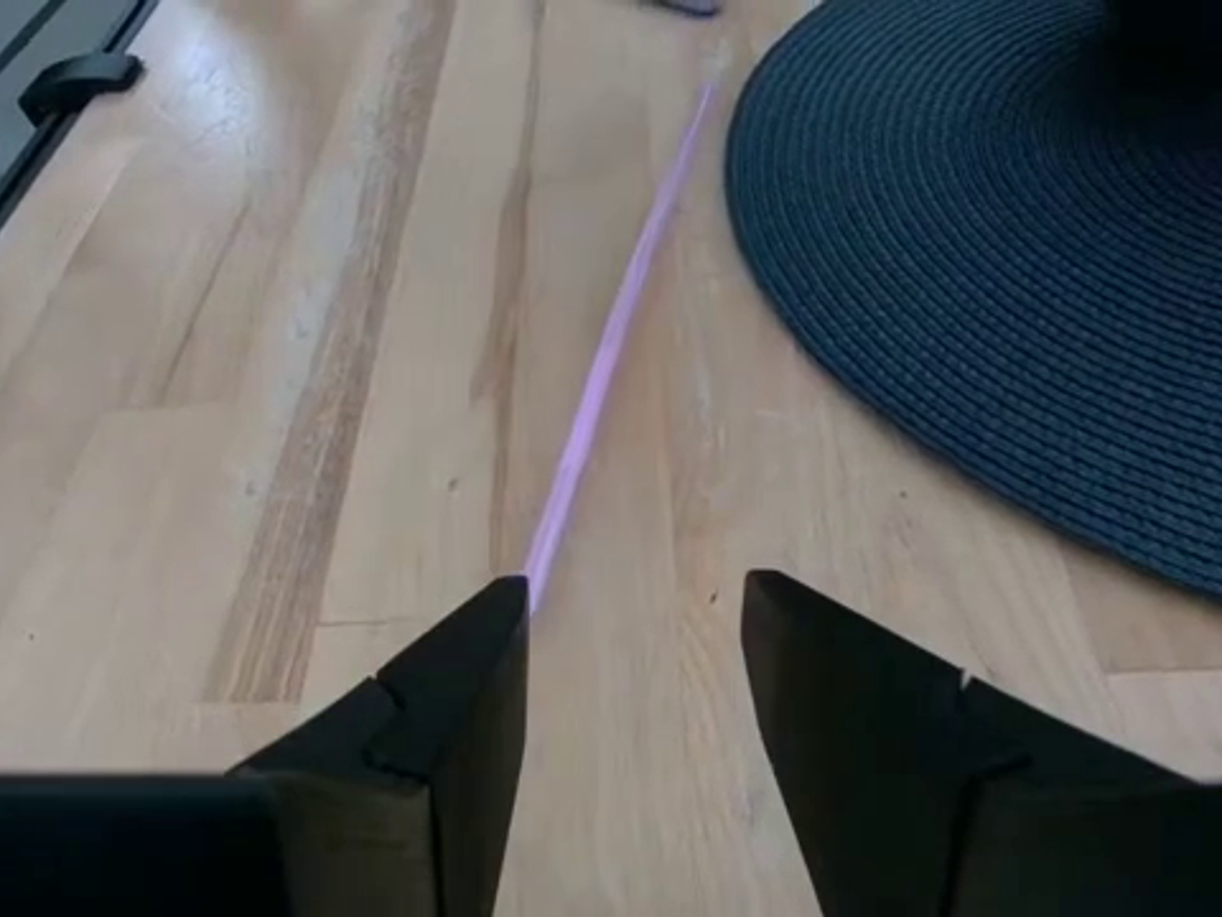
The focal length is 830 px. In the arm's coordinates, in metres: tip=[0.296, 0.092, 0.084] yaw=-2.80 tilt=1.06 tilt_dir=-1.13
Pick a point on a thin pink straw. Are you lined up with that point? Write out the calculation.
Thin pink straw: pixel (586, 421)
Going straight down, the gripper lands at: (670, 809)
Error right in the image ≈ -0.015 m
Error up in the image ≈ 0.110 m
Image right, in the arm's axes = (cos(yaw), sin(yaw)) = (cos(-2.80), sin(-2.80)) = (-0.942, -0.335)
Image up, in the arm's axes = (-sin(yaw), cos(yaw)) = (0.335, -0.942)
Move = error right × image right + error up × image up = -0.015 × (-0.942, -0.335) + 0.110 × (0.335, -0.942) = (0.051, -0.099) m
New position = tip + move = (0.296, 0.092) + (0.051, -0.099) = (0.347, -0.007) m
Length of the move = √(0.051² + (-0.099)²) = 0.111 m
Lined up (within 0.02 m)? 0.111 ≥ 0.02, so no
